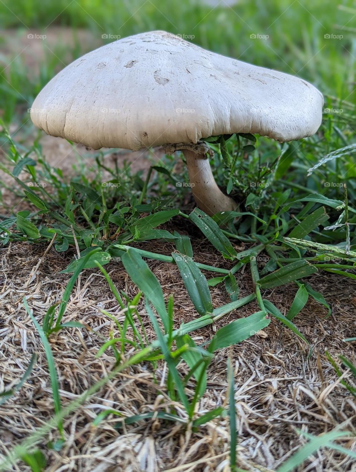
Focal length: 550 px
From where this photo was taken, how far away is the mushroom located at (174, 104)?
23.3 cm
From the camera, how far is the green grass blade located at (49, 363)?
21.4 cm
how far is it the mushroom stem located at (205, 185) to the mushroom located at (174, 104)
7.8 cm
